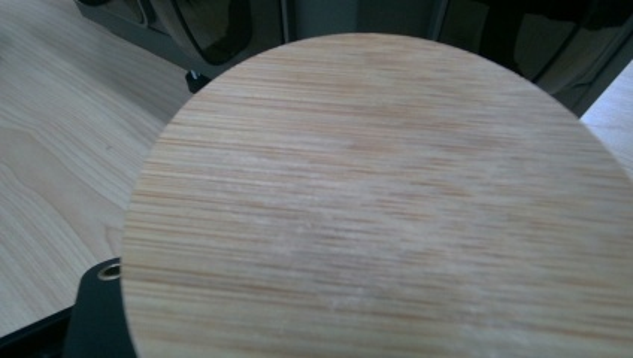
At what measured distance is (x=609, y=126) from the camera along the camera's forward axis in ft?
0.74

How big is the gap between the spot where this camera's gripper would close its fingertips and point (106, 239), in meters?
0.15

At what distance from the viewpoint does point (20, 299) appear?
0.17 metres

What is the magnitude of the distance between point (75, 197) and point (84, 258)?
4.7 cm

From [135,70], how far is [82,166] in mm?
100

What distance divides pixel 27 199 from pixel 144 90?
0.11 meters

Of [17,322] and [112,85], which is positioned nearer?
[17,322]

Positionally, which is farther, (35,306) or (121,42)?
(121,42)

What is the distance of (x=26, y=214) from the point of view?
0.20 metres

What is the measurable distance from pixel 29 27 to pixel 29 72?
75mm

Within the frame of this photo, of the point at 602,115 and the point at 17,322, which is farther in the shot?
the point at 602,115

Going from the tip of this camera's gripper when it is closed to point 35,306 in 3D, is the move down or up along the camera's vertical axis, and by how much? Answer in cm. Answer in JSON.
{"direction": "down", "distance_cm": 5.8}

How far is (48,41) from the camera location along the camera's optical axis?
0.988 feet

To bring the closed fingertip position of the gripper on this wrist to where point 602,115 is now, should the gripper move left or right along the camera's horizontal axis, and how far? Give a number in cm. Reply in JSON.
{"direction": "right", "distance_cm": 19.6}

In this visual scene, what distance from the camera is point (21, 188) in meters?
0.21

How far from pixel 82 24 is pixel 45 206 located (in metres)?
0.21

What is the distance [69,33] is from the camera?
30.7 cm

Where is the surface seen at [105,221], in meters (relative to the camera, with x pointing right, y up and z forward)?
(-0.127, -0.026, 0.194)

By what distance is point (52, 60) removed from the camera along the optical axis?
0.935 feet

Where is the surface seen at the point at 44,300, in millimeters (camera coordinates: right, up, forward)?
(-140, -63, 166)

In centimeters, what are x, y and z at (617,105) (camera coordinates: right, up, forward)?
(22.1, 5.4, 23.7)

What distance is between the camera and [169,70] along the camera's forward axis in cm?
27.2

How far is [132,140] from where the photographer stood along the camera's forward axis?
23.0 centimetres

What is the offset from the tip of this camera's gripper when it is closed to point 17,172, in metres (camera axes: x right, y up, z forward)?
(-0.210, 0.011, 0.104)

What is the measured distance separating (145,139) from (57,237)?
0.08 meters
